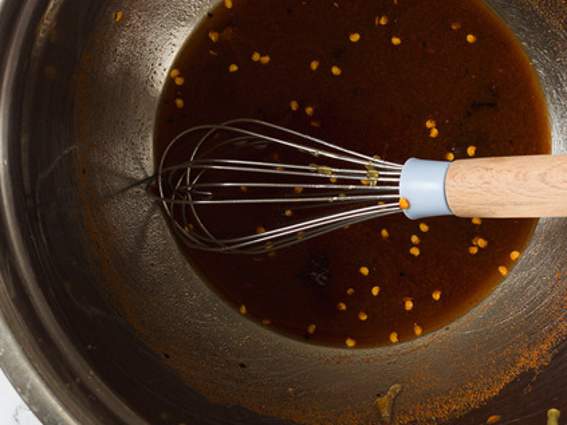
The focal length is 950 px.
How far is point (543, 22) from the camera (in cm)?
38.4
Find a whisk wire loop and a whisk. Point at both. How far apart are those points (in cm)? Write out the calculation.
Whisk wire loop: at (268, 184), depth ≈ 36.4 cm
Whisk: at (362, 188), depth ≈ 35.6 cm
Gap in the image plane ≈ 3.6 cm
Depth gap = 36.4 - 35.6 = 0.8 cm
Total distance = √(gap in the image plane² + depth gap²) = √(3.6² + 0.8²) = 3.7 cm
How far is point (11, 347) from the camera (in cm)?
30.9
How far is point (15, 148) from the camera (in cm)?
32.7
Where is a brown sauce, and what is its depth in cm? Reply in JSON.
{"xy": [365, 101], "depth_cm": 39.1}
